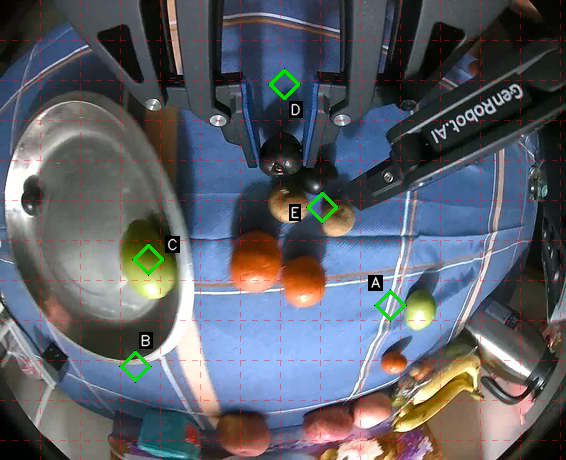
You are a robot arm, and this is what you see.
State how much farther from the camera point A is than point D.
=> 6.7 cm
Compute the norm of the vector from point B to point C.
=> 17.5 cm
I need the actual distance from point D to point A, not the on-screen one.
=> 23.3 cm
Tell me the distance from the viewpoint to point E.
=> 16.0 cm
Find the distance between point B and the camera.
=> 15.9 cm
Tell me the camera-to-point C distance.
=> 11.4 cm
